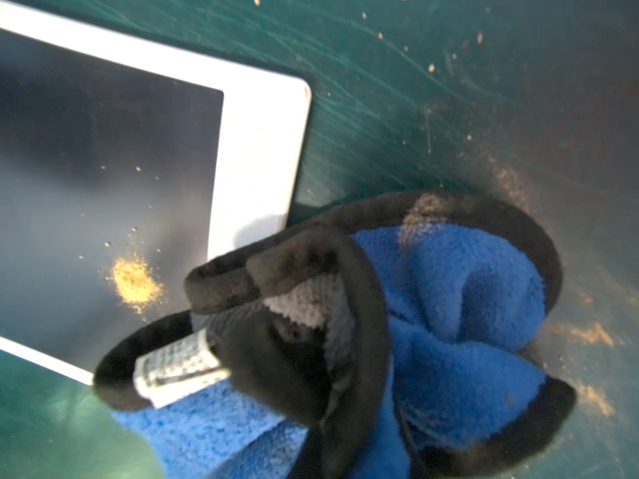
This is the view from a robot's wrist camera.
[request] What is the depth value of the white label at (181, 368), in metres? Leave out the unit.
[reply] 0.080
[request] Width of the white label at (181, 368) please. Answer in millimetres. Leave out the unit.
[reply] 16
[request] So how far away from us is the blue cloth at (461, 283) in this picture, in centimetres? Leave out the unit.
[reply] 8.1
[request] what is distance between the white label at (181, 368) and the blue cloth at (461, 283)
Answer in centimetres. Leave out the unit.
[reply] 8.7
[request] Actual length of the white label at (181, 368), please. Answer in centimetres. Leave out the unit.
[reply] 2.5
